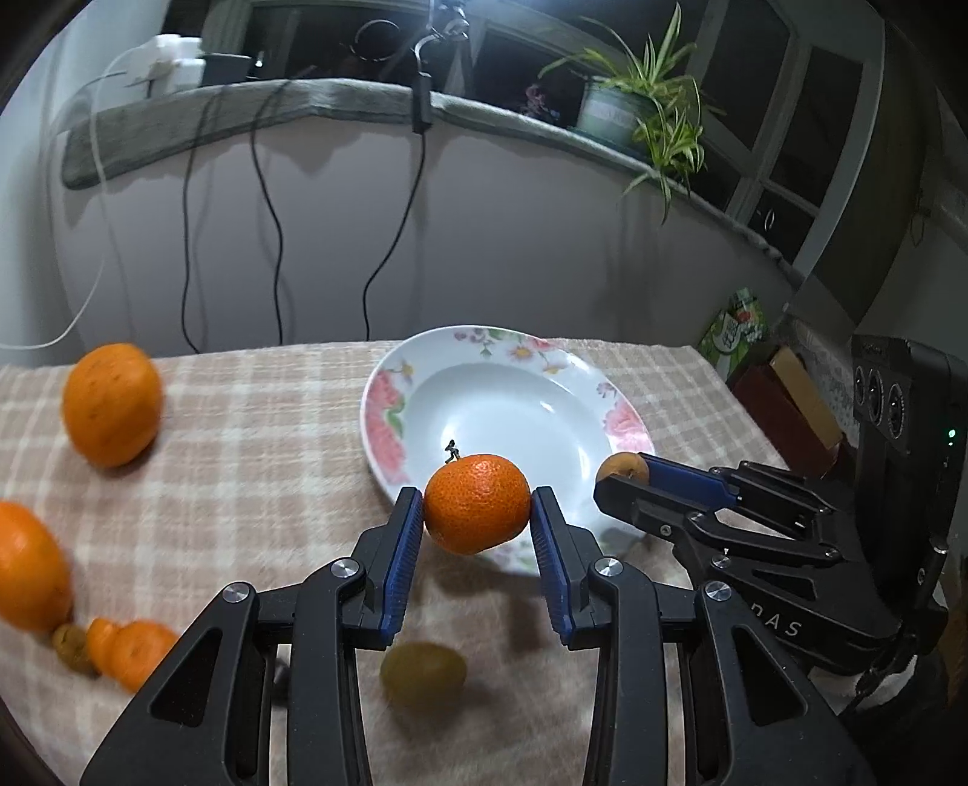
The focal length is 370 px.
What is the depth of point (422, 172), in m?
0.342
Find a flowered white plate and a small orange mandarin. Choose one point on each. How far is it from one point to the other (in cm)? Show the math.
Flowered white plate: at (386, 417), depth ≈ 18.9 cm
Small orange mandarin: at (478, 506), depth ≈ 10.8 cm
Gap in the image plane ≈ 5.3 cm
Depth gap = 18.9 − 10.8 = 8.1 cm
Total distance = √(gap in the image plane² + depth gap²) = √(5.3² + 8.1²) = 9.7 cm
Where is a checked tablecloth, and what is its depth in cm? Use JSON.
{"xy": [255, 436], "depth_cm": 18.5}
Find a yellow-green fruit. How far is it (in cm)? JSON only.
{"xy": [422, 674], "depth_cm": 10.6}
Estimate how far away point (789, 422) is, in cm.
58.3
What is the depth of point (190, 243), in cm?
28.7
